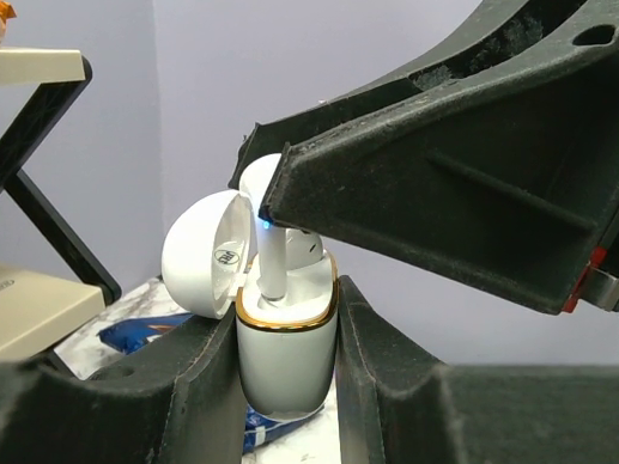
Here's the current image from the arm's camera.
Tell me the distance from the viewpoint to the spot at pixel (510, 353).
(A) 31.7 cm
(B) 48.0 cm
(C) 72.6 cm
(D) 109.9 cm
(C)
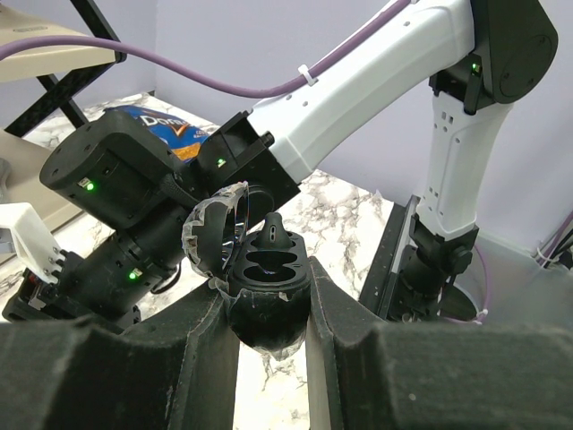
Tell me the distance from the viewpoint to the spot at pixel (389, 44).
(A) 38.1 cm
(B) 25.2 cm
(B)
